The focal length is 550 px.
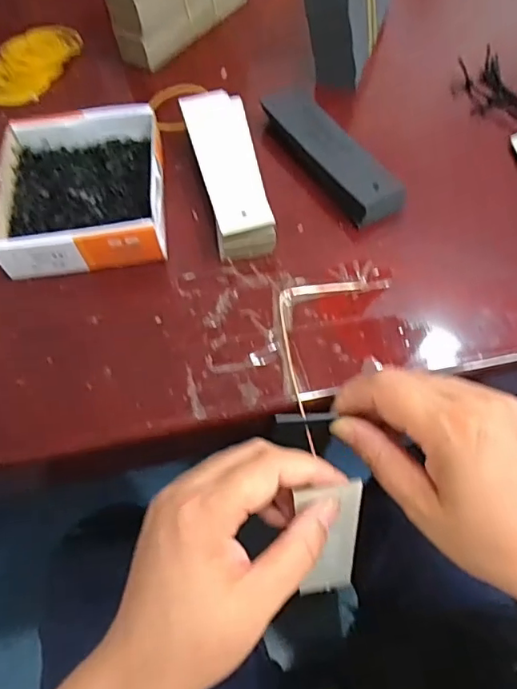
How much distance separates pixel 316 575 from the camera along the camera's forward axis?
342 mm

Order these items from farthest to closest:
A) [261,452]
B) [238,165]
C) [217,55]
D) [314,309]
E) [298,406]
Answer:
[217,55]
[238,165]
[314,309]
[298,406]
[261,452]

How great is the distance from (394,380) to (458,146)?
0.254m

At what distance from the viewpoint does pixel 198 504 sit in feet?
0.736

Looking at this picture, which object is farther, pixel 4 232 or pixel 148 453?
pixel 4 232

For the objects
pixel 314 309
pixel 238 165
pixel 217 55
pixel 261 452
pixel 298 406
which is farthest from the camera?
pixel 217 55

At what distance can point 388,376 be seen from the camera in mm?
248

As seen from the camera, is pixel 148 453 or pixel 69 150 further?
pixel 69 150

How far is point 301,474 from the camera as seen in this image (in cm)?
24.1

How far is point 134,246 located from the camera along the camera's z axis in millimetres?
322

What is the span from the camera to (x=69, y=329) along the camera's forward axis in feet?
1.036

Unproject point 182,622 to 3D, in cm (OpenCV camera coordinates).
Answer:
(-3.0, 11.0, 21.5)

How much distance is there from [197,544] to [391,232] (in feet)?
0.726

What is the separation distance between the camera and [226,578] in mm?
222

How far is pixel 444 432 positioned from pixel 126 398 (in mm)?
161

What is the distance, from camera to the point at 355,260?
330mm

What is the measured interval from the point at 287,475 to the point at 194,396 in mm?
77

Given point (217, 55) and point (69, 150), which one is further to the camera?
point (217, 55)

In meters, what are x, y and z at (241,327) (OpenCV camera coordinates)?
(-0.010, -0.010, 0.311)

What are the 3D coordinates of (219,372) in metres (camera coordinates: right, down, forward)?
(-0.021, 0.015, 0.297)

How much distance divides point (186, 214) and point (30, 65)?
214mm

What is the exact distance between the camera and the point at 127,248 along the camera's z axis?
32.3cm

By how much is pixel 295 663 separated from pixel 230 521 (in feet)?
1.209
